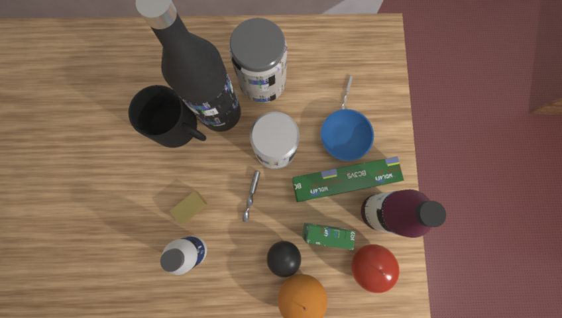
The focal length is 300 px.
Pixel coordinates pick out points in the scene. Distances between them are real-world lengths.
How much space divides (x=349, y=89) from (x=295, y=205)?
0.238 m

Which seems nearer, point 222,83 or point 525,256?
point 222,83

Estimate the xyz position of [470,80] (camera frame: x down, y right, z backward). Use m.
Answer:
(-0.376, 0.905, -1.425)

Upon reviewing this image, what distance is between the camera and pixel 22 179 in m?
0.535

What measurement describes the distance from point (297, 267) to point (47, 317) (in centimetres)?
42.7

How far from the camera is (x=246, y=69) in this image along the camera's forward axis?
1.446ft

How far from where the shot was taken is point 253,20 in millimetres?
437

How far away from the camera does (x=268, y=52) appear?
429 mm

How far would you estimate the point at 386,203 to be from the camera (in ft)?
1.340

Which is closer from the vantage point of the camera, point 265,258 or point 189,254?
point 189,254

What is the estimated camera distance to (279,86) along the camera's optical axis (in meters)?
0.513

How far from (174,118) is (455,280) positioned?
4.364ft

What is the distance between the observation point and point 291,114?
0.557 m

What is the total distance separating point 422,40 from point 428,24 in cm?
9.6

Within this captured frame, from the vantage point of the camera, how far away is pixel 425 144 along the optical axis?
1372 millimetres

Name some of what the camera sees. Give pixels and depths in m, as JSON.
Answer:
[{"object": "bottle", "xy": [402, 212], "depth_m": 0.375}, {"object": "bowl", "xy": [347, 134], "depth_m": 0.547}, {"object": "box", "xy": [347, 179], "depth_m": 0.499}, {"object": "mug", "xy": [162, 116], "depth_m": 0.551}]

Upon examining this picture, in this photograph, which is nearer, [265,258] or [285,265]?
[285,265]

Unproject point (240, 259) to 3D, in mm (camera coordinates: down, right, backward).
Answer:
(173, -69, -514)
